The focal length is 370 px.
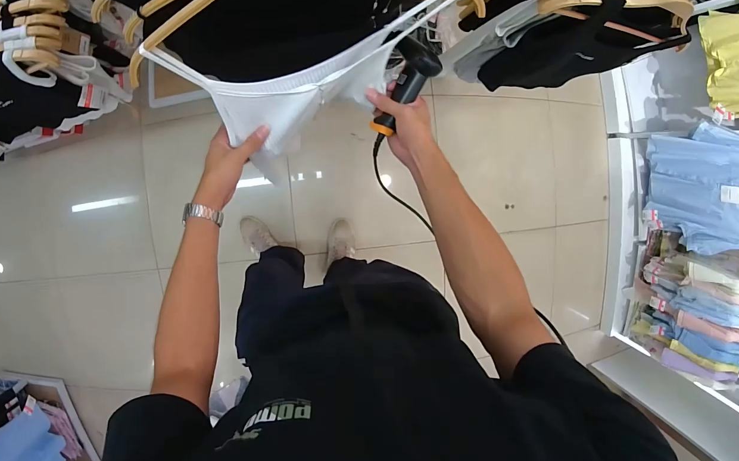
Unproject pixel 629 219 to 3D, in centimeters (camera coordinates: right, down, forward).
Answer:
(123.9, -5.9, 141.4)

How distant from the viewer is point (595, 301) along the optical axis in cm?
156.9

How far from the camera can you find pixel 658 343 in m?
1.172

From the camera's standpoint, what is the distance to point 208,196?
0.451 m

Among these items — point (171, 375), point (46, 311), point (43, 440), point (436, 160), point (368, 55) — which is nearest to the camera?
point (171, 375)

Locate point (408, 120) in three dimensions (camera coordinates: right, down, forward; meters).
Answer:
(0.055, -0.149, 0.478)

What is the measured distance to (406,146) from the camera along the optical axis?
1.635 feet

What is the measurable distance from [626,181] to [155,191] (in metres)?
2.001

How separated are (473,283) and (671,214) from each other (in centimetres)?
134.3

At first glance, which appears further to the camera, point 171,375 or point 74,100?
point 74,100

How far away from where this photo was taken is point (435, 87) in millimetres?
1335

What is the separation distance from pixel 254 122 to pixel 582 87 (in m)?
1.592

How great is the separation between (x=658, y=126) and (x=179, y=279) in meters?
1.992

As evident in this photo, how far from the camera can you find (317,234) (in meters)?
1.366

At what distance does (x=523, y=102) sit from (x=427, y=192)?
3.911ft

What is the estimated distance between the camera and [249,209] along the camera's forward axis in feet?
4.004

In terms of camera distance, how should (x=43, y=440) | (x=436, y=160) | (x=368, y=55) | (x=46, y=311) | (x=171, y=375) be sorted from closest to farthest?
1. (x=171, y=375)
2. (x=368, y=55)
3. (x=436, y=160)
4. (x=43, y=440)
5. (x=46, y=311)

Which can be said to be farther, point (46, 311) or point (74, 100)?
point (46, 311)

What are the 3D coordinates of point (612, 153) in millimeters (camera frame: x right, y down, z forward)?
(1157, -365, 1421)

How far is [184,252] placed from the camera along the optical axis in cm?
42.3

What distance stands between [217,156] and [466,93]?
1.158m

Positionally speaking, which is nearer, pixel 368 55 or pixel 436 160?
pixel 368 55

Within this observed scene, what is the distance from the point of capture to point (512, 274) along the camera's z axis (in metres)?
0.416
